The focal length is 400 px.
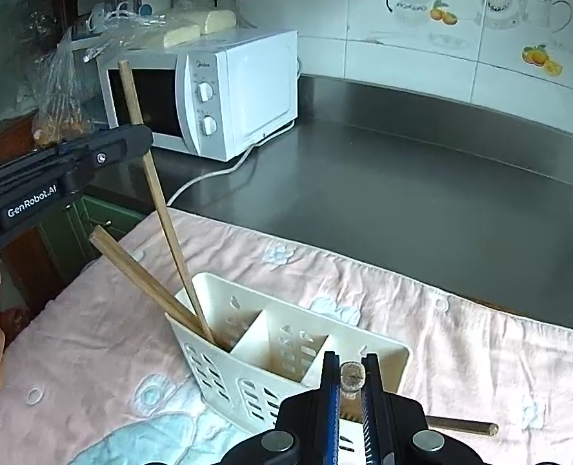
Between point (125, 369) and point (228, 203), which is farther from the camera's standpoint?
point (228, 203)

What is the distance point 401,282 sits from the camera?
525 mm

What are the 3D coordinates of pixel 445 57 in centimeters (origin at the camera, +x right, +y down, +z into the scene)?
(35.8, -42.1, 81.9)

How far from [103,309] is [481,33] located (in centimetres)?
91.5

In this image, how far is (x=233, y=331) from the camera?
368 millimetres

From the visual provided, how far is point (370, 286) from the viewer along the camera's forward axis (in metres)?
0.52

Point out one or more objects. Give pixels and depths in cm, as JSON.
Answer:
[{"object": "white utensil caddy", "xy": [243, 375], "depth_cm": 28.7}, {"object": "pink towel", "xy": [508, 343], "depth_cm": 42.3}]

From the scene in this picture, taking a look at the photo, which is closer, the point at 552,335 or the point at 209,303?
the point at 209,303

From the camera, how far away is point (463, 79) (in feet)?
2.71

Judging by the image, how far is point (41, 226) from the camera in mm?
1185

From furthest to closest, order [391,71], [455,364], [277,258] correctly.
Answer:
[391,71]
[277,258]
[455,364]

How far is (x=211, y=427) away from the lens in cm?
37.2

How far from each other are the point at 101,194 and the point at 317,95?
606mm

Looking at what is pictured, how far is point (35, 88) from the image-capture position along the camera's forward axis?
40.15 inches

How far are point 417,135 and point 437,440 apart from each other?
0.96 meters

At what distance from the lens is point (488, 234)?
62.6 centimetres

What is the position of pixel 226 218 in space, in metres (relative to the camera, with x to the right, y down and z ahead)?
(-0.104, -0.024, 0.686)

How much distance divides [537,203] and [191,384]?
2.396ft
